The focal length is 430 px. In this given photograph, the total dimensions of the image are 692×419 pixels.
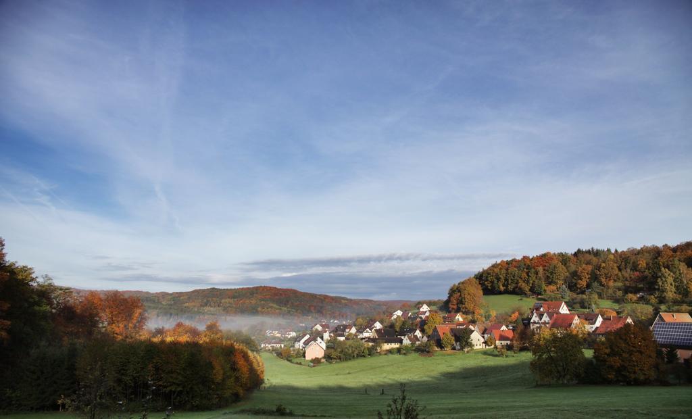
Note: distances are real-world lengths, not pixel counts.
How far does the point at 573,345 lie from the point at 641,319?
46.1 meters

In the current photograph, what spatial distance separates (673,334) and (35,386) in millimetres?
76189

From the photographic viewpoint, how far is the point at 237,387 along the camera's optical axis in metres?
43.0

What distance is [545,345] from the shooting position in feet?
149

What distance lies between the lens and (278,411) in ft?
113

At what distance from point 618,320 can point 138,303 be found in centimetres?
8629

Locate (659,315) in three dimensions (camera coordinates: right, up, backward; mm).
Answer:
(53989, -18190, -74625)

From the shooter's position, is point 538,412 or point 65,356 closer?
point 538,412

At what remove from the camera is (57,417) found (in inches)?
1249

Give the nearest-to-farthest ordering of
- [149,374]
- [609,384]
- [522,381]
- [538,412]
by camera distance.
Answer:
[538,412]
[149,374]
[609,384]
[522,381]

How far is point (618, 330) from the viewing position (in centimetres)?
4444

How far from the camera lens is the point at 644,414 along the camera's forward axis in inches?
817

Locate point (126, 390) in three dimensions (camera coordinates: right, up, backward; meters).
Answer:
(-19.06, -15.77, -37.72)

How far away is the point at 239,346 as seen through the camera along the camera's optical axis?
175ft

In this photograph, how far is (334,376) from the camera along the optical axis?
7100 cm

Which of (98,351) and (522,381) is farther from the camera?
(522,381)

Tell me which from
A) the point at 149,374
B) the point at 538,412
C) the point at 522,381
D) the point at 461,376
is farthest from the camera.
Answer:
the point at 461,376

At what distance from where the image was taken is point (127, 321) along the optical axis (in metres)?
71.8

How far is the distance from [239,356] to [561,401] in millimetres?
31370

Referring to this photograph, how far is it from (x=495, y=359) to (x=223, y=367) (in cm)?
4668

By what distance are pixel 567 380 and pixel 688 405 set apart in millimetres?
25019

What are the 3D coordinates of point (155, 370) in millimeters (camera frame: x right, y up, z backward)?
(-16665, -14010, -37875)
